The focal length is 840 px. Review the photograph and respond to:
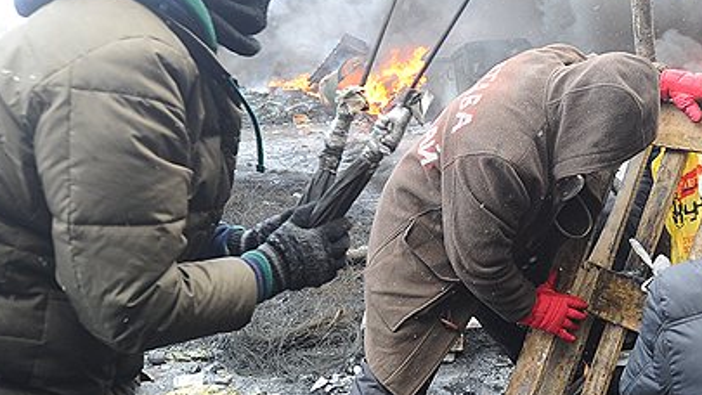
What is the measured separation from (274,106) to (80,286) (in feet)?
43.7

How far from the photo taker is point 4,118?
75.7 inches

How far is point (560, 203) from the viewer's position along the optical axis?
2.97 m

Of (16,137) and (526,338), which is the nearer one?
(16,137)

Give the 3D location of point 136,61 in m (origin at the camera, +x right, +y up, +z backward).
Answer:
(-0.43, 0.28, -1.89)

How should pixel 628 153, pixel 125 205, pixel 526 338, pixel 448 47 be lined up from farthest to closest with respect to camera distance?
pixel 448 47 → pixel 526 338 → pixel 628 153 → pixel 125 205

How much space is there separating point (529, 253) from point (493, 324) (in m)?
0.37

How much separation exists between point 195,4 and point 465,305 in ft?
4.99

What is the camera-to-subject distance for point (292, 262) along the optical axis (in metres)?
2.44

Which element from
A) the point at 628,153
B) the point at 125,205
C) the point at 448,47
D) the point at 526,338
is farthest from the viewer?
the point at 448,47

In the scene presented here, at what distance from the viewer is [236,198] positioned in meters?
8.36

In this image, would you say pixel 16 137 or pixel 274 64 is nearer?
pixel 16 137

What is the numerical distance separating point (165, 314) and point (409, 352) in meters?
1.27

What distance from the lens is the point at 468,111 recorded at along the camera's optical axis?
2860 mm

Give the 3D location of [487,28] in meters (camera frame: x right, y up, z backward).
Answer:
(2.55, 3.09, -15.38)

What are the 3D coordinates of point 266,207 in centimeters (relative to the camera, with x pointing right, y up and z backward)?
(-75, -10, -819)

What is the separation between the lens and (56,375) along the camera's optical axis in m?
2.04

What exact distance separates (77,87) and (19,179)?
24 cm

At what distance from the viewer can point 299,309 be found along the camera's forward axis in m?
5.79

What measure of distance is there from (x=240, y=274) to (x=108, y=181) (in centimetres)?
49

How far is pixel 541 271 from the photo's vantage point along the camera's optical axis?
3.21 meters

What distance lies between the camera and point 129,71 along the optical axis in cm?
187
